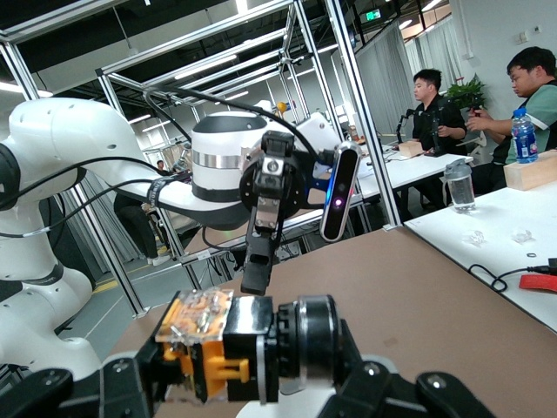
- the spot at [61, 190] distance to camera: 527 mm
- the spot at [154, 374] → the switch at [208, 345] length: 26 mm
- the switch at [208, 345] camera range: 114 mm
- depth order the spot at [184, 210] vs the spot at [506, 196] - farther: the spot at [506, 196]
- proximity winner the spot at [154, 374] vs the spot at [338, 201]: the spot at [154, 374]
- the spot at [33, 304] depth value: 636 mm
